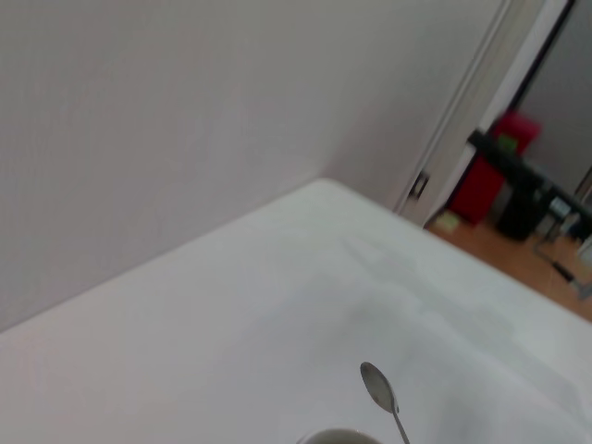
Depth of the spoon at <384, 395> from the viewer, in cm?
51.5 centimetres
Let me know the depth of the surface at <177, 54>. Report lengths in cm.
41.9 centimetres
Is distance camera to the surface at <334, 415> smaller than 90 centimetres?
Yes
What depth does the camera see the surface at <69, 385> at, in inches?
16.1 inches
